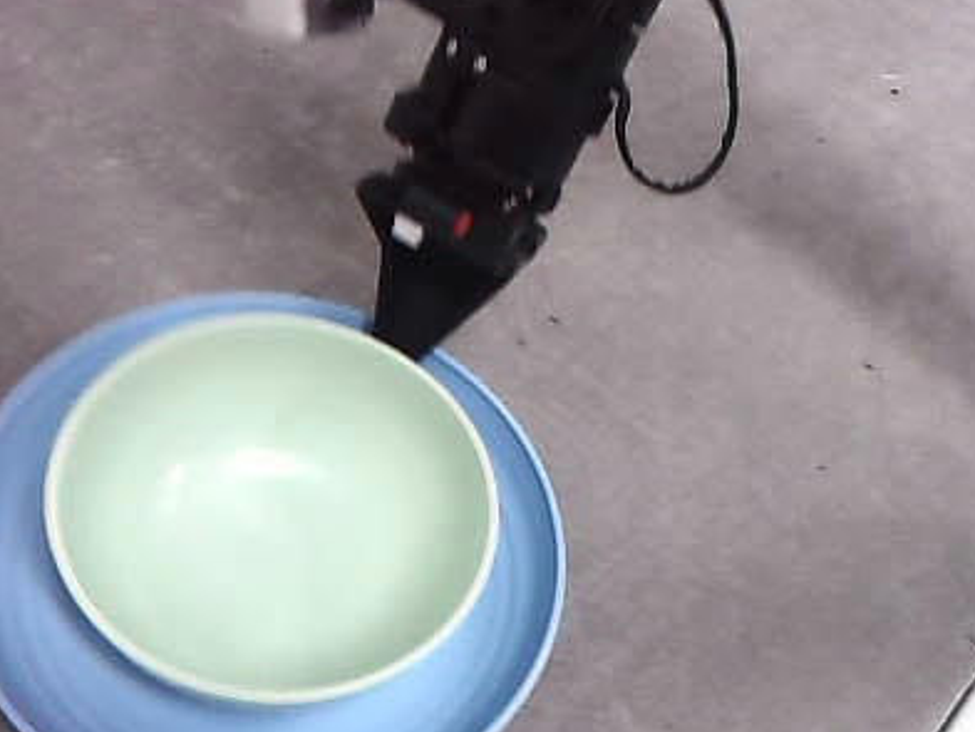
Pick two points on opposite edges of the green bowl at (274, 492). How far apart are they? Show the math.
Actual size ≈ 15.3 cm
Opposite edges: (45, 508), (497, 508)
Size in pixels = 497 − 45 = 452 px
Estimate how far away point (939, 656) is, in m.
0.484
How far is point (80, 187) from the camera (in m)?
0.539
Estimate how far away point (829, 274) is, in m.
0.622
